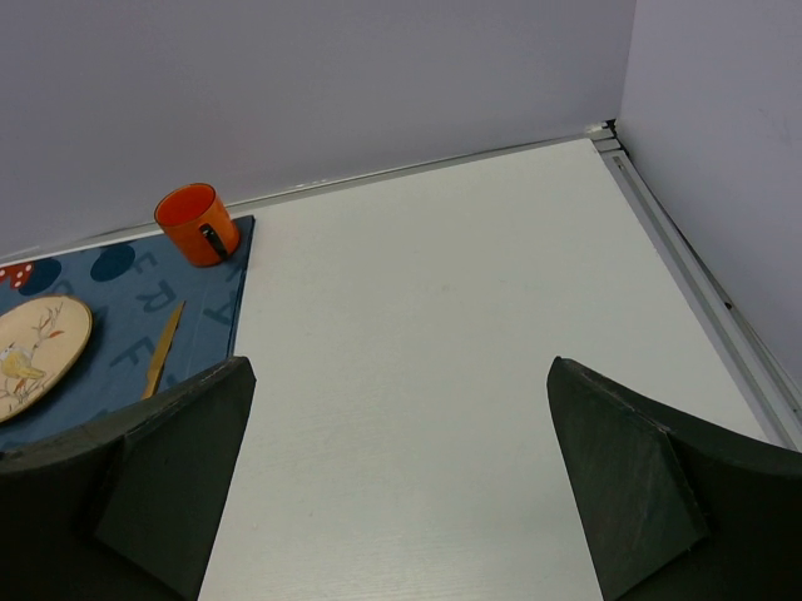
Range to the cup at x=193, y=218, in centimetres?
About 69.0 centimetres

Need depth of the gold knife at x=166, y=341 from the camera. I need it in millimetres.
About 616 millimetres

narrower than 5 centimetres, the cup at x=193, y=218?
No

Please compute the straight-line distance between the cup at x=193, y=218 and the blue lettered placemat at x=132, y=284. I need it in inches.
About 5.2 inches

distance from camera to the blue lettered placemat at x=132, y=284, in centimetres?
About 70.3 centimetres

